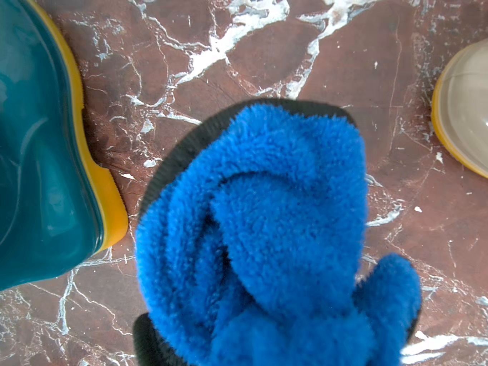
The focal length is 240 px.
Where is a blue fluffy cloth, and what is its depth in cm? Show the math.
Location: (251, 232)
Edge pixels: (157, 330), (362, 247)
Apparent span = √((362 − 157)² + (330 − 247)²) = 221 px
Actual span ≈ 6.2 cm
Distance from the camera = focal length × actual span ÷ apparent span = 240 × 6.2 ÷ 221 = 6.7 cm
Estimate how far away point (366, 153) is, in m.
0.20
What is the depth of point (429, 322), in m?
0.20
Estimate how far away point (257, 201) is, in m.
0.07
